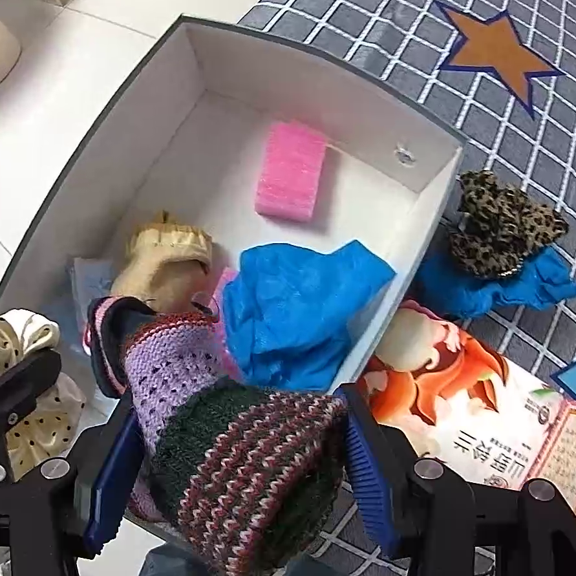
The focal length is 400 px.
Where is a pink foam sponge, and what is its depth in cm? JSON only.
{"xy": [294, 157], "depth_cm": 27.7}
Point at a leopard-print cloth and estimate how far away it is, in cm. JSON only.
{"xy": [509, 227], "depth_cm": 23.5}
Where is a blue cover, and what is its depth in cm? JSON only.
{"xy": [290, 300], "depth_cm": 23.0}
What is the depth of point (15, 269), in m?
0.214
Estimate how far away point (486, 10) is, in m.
0.297
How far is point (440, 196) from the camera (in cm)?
19.9
